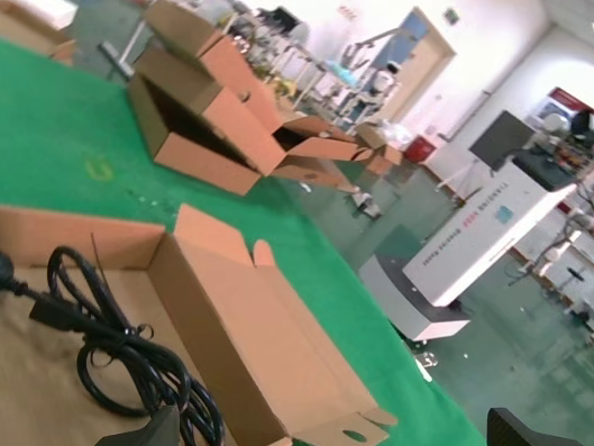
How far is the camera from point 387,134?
6.01 metres

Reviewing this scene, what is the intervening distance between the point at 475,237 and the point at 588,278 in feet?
15.13

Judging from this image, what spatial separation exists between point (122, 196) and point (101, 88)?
29.9 cm

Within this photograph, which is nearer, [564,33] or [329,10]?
[329,10]

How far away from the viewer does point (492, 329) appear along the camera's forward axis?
12.382 ft

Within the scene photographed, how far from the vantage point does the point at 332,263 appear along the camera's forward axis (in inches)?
30.59

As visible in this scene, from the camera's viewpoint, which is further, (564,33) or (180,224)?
(564,33)

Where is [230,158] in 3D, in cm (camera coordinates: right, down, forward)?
(-10.8, -10.4, 72.5)

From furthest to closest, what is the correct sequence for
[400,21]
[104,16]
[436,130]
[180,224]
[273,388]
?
1. [436,130]
2. [400,21]
3. [104,16]
4. [180,224]
5. [273,388]

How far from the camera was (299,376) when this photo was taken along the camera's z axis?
17.67 inches

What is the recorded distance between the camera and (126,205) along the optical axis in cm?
54.1

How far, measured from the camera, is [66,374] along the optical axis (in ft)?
1.06

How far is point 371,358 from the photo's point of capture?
0.61m

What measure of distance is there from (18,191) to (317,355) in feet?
1.22

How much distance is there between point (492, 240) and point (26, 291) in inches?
91.30

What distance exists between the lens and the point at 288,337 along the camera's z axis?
507 mm

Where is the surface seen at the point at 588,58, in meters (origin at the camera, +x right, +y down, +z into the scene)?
(4.157, -2.334, 6.233)

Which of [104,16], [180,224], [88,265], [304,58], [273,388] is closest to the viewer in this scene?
[88,265]

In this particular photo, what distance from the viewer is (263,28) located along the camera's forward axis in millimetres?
4288

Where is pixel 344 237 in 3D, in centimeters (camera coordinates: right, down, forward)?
(35.8, 11.3, 334.9)

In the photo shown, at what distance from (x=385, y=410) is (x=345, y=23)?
5.86 meters

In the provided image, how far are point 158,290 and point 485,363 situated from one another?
3.19 metres

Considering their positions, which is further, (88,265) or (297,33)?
(297,33)
